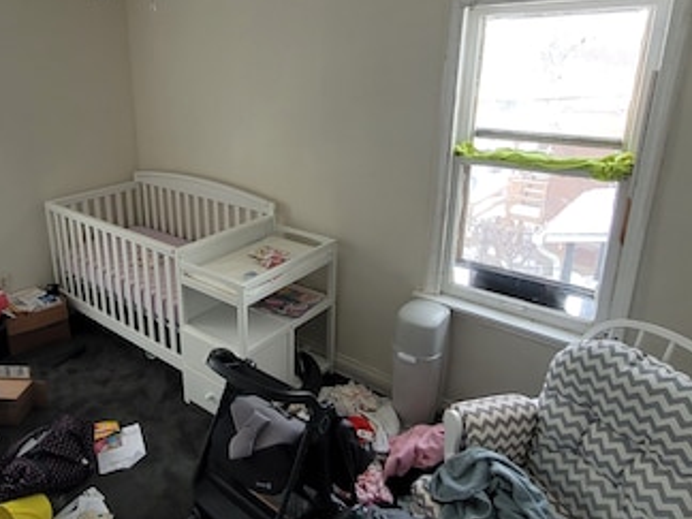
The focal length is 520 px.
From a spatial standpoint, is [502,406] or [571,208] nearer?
[502,406]

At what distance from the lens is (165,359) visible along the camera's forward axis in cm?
282

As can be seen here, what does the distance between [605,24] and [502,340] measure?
1.34m

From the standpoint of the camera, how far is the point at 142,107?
341 cm

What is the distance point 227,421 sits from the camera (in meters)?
1.97

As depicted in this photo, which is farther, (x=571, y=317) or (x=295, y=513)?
(x=571, y=317)

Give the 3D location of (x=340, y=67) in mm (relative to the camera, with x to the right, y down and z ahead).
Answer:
(-49, -958, 2506)

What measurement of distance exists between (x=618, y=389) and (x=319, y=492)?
1.00 metres

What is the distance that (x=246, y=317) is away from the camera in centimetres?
239

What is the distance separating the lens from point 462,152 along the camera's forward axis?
2.37 meters

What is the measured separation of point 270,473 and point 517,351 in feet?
4.03

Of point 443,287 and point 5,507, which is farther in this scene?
point 443,287

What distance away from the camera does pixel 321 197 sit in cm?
283

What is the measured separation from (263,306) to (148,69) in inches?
72.9

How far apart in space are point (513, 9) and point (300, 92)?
1.07m

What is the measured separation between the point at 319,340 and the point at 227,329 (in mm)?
686

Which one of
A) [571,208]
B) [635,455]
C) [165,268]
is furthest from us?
[165,268]

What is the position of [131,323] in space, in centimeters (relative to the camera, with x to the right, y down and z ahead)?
(-129, 37, 295)

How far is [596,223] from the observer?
226 cm

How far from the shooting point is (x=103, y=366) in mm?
2917

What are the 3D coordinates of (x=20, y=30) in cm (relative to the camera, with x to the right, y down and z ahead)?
(-195, -136, 268)

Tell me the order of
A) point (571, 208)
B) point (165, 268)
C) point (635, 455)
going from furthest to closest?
point (165, 268)
point (571, 208)
point (635, 455)

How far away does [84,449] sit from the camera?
89.2 inches
